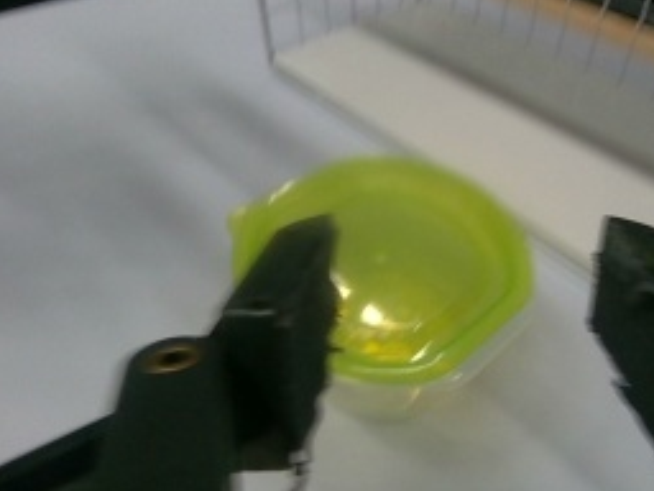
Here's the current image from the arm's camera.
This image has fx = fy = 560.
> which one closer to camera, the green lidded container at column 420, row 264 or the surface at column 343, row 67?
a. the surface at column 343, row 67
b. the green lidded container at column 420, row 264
b
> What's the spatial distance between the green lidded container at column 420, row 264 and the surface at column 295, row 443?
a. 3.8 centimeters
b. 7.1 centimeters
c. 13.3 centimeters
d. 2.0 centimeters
c
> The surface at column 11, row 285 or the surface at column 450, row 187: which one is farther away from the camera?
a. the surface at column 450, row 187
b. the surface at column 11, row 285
b
